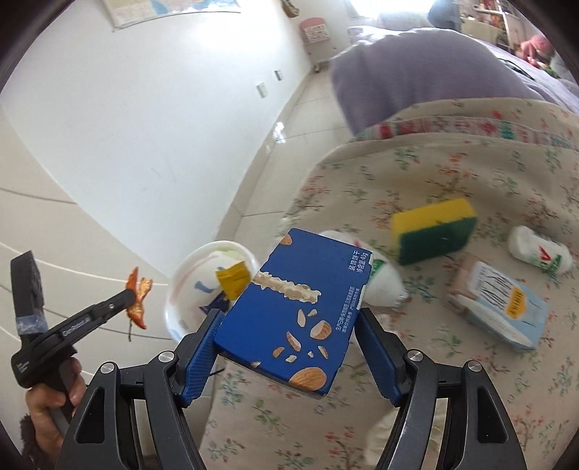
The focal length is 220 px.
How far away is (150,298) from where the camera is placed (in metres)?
0.41

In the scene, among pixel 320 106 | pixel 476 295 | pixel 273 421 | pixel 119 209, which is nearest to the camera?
pixel 476 295

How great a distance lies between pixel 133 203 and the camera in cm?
46.3

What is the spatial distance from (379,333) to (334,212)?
21.8 centimetres

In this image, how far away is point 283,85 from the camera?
1.28 metres

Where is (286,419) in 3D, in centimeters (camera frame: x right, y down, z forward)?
(-0.5, 16.4, 17.7)

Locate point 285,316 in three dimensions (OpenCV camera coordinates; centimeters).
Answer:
(-0.3, 2.9, 9.9)

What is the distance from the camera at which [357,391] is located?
17.2cm

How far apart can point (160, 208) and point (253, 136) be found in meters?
0.65

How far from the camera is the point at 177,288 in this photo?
367 millimetres

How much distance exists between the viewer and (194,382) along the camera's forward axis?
0.221ft

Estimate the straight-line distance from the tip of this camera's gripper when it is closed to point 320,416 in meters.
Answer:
0.13

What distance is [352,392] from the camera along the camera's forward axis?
0.568 ft

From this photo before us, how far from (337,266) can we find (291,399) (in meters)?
0.15

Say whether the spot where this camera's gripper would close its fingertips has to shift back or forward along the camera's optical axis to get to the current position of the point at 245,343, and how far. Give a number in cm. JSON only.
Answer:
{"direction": "back", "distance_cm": 3.9}

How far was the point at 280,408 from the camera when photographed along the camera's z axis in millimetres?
185

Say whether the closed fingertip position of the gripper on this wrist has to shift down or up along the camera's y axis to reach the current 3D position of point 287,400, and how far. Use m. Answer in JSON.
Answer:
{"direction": "down", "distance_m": 0.110}

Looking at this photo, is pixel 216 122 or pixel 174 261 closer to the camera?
pixel 174 261

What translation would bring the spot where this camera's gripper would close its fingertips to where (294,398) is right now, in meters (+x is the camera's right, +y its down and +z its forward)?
(0.002, 0.106, 0.059)

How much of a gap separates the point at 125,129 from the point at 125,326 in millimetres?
495

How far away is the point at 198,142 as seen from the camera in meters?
0.66

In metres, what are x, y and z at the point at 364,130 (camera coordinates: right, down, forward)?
(0.091, -0.153, 0.236)

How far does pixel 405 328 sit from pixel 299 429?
143mm

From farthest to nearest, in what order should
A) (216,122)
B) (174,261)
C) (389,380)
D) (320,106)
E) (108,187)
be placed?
(320,106), (216,122), (174,261), (108,187), (389,380)

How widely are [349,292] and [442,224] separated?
127 millimetres

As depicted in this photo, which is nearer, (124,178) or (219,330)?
(219,330)

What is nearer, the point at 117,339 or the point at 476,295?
the point at 476,295
